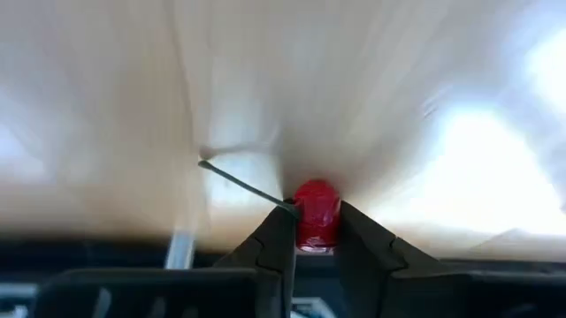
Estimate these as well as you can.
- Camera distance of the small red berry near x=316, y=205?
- About 9.0 cm.
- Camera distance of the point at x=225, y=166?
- About 8.7 cm.
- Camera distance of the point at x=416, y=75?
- About 6.1 cm.
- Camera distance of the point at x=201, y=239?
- About 13.3 cm.
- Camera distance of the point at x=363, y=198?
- About 10.3 cm.
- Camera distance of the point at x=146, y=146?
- About 7.9 cm.
